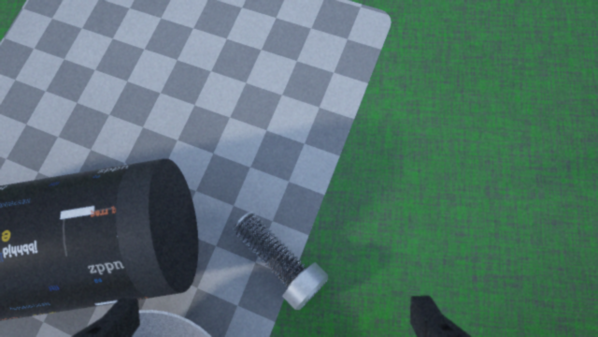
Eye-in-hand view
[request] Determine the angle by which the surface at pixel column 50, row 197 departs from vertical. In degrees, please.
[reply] 64
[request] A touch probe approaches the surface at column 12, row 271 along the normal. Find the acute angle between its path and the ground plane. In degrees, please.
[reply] 63
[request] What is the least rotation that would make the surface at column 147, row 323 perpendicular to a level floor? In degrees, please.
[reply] 32
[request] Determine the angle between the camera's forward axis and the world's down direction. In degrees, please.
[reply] 17
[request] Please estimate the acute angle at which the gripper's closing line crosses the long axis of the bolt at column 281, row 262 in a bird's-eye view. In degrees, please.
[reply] 45
